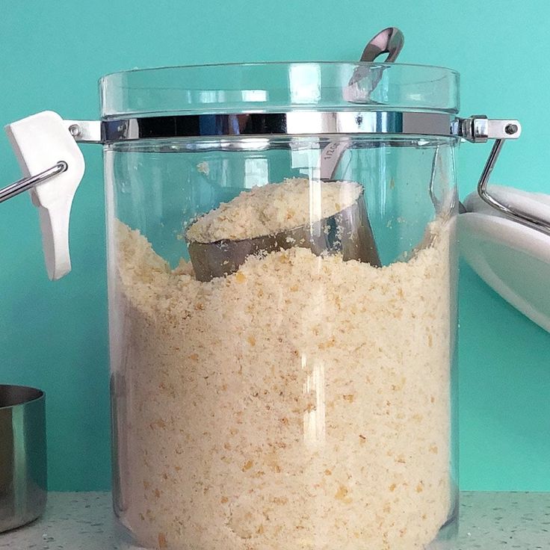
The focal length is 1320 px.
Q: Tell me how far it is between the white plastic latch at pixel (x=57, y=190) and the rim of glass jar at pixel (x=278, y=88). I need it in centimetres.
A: 8.5
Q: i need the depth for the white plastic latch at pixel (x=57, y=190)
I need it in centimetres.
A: 45.6
